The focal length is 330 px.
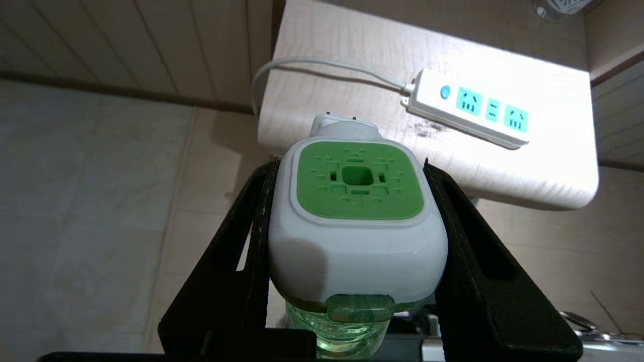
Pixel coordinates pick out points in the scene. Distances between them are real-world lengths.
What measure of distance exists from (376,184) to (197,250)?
1.074 m

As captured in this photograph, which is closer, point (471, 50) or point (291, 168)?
point (291, 168)

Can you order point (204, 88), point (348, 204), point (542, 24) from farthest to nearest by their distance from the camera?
point (204, 88)
point (542, 24)
point (348, 204)

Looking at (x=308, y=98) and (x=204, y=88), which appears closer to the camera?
(x=308, y=98)

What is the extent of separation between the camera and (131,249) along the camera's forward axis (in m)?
1.044

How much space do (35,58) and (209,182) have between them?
0.619 meters

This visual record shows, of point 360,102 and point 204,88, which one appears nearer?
point 360,102

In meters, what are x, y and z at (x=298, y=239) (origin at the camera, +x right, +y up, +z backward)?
(-0.006, -0.014, -0.086)

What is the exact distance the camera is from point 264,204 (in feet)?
0.345

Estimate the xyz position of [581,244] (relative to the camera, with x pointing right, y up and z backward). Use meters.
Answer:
(1.000, -0.226, -1.252)

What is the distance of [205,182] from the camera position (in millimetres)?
1102

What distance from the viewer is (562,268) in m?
1.222

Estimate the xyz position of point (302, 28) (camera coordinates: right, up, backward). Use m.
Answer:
(-0.027, 0.207, -0.428)

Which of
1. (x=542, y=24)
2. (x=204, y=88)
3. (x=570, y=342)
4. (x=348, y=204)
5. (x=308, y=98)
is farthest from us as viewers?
(x=204, y=88)

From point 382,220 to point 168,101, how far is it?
122.9cm

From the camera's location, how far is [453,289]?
90mm

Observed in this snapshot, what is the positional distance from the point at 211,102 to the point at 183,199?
1.132 feet

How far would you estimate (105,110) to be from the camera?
43.60 inches

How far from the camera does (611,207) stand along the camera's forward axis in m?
1.301

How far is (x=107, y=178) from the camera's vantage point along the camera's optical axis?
1.066 m

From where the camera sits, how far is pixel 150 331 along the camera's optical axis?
1.002 meters

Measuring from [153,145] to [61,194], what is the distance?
1.060 feet

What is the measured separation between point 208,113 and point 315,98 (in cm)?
85.6
